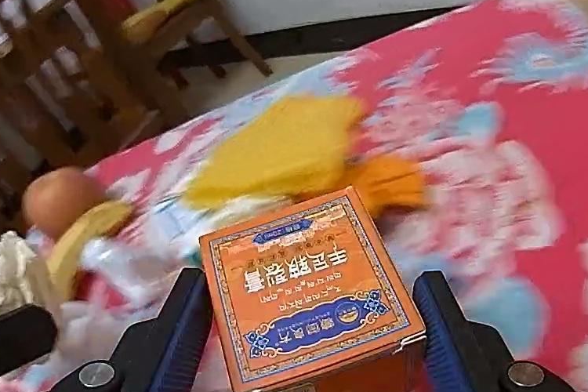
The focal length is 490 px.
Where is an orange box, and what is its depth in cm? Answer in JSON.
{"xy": [320, 324], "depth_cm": 10.3}
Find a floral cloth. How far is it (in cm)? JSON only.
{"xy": [572, 229], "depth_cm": 18.9}
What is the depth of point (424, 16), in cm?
140.5
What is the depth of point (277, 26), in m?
1.828
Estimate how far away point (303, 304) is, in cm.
10.7
